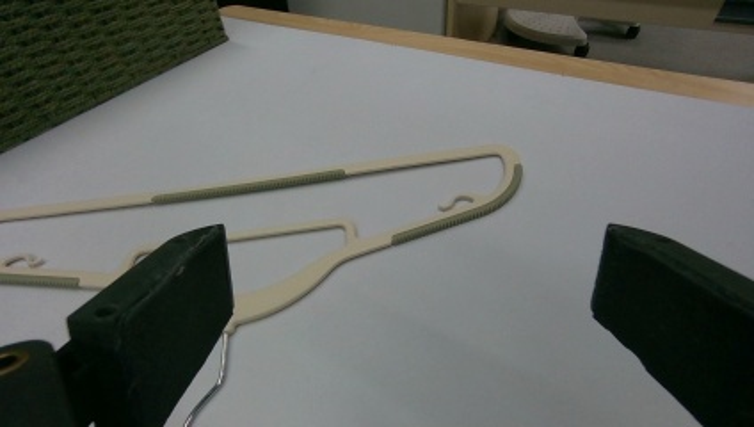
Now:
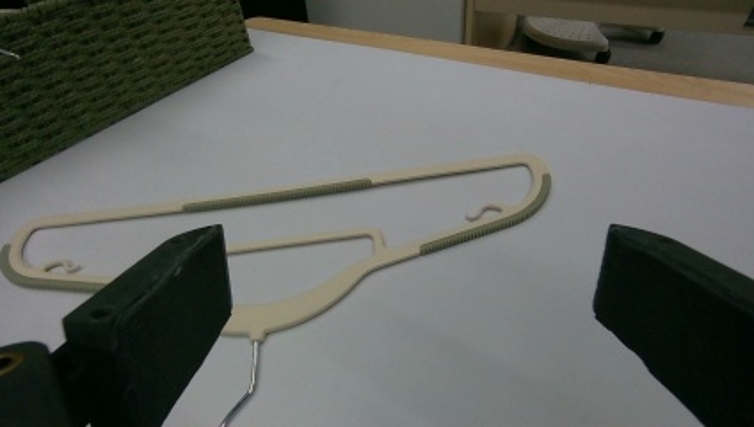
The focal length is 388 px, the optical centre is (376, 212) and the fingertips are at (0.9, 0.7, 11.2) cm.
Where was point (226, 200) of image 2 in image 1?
[198, 191]
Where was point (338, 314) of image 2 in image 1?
[310, 305]
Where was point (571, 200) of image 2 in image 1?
[544, 190]
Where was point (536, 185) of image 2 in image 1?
[507, 176]
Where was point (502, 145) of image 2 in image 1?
[475, 135]
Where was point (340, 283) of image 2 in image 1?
[311, 274]
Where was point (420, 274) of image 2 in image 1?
[394, 265]
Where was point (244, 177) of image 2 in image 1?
[217, 167]
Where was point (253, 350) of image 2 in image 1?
[223, 342]
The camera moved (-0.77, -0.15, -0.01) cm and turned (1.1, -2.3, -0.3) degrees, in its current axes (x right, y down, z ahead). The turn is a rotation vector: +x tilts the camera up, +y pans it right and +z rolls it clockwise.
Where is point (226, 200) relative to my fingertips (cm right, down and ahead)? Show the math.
Match in image 1: (198, 191)
Lens distortion: small
Without the rotation = (198, 191) rotated by (-1.1, 2.3, 0.3) degrees = (217, 198)
Parallax in x = 217 - 226 = -9 px, too small to triangulate
Estimated depth ≈ 30.1 cm
Right of the camera = (x - centre x) · depth / focal length = (226 - 376) · 30.1 / 388 = -11.6 cm
Down from the camera = (y - centre y) · depth / focal length = (200 - 212) · 30.1 / 388 = -0.9 cm
From the fingertips = (right, down, depth) - fingertips = (-11.6, -0.9, 30.1) - (0.9, 0.7, 11.2) = (-12.5, -1.6, 18.9) cm
Between the fingers? no
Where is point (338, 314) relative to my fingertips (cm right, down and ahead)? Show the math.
Match in image 1: (310, 305)
Lens distortion: small
Without the rotation = (310, 305) rotated by (-1.1, 2.3, 0.3) degrees = (325, 312)
Parallax in x = 325 - 338 = -13 px
Pixels from centre = 325 - 376 = -51 px
Depth = (focal length · move right - pixels from centre · move ahead) / parallax = (388 · (-0.77) - (-51) · (-0.01)) / (-13) = (-298.76 - 0.51) / (-13) = -299.27 / (-13) = 23.0 cm
Right of the camera = (x - centre x) · depth / focal length = (338 - 376) · 23.0 / 388 = -2.3 cm
Down from the camera = (y - centre y) · depth / focal length = (314 - 212) · 23.0 / 388 = 6.0 cm
From the fingertips = (right, down, depth) - fingertips = (-2.3, 6.0, 23.0) - (0.9, 0.7, 11.2) = (-3.2, 5.3, 11.8) cm
Between the fingers? no
